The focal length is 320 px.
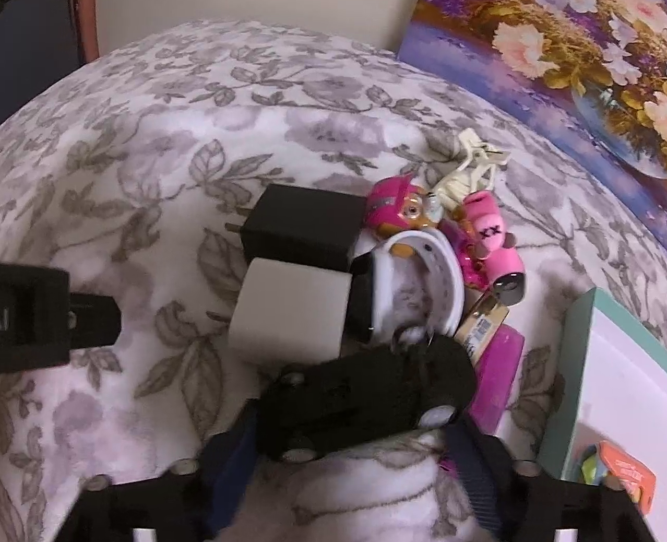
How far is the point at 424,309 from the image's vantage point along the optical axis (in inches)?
6.22

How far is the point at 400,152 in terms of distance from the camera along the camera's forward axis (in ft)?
0.770

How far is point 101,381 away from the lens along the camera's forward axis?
117 mm

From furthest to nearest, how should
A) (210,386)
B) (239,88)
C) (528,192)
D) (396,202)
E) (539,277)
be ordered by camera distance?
(239,88) → (528,192) → (539,277) → (396,202) → (210,386)

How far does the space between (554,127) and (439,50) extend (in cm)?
18.0

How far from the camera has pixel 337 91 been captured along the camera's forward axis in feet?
0.943

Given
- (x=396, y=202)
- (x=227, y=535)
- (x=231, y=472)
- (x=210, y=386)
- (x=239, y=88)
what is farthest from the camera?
(x=239, y=88)

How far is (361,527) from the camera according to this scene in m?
0.098

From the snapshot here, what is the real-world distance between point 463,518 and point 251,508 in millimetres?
92

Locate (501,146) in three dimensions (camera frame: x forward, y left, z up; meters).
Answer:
(0.272, -0.163, 0.130)

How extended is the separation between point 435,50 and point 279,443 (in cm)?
46.6

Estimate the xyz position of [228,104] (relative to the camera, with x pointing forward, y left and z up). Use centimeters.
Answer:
(25.6, 9.6, 15.6)

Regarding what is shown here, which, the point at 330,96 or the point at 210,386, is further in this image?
the point at 330,96

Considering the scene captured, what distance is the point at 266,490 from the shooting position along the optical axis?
103mm

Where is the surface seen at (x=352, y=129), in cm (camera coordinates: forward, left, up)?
(23.5, -1.3, 11.2)

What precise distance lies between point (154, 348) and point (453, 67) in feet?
1.469

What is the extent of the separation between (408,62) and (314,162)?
0.299 meters

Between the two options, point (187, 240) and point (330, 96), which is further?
point (330, 96)

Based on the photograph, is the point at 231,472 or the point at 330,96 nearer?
the point at 231,472

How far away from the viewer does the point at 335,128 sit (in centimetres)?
23.4

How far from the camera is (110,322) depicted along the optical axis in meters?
0.098

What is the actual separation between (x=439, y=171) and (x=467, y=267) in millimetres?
114

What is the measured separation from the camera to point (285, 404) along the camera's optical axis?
10.0 cm
